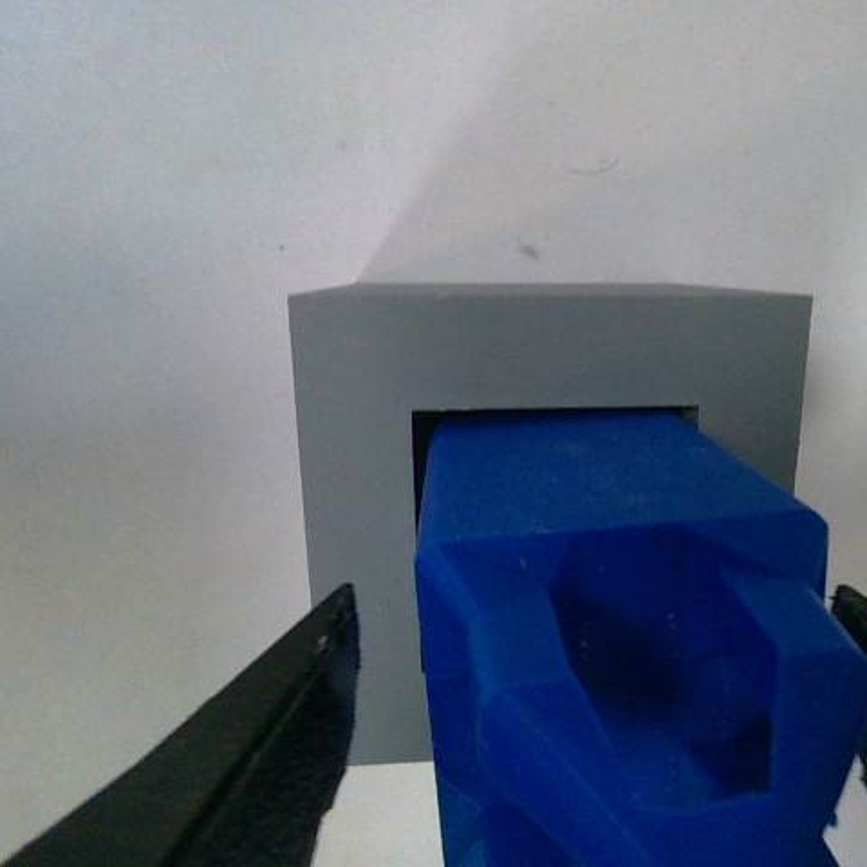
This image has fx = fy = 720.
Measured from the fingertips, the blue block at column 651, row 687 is 21 mm away.
